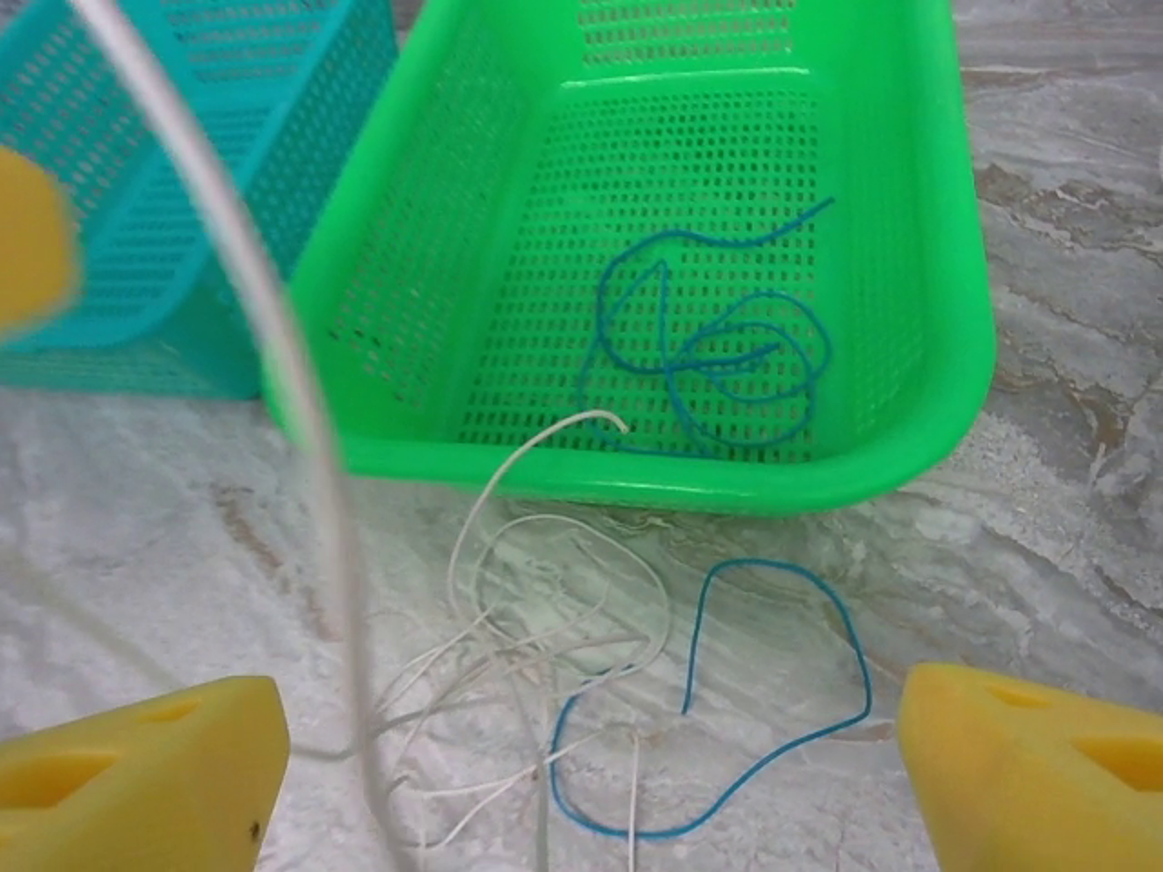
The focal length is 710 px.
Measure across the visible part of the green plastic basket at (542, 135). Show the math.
Actual size ≈ 26.0 cm
Opposite edges: (304, 257), (984, 257)
Size in pixels = 984 - 304 = 680 px
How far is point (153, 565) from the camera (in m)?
0.36
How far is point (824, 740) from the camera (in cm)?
26.0
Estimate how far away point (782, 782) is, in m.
0.26
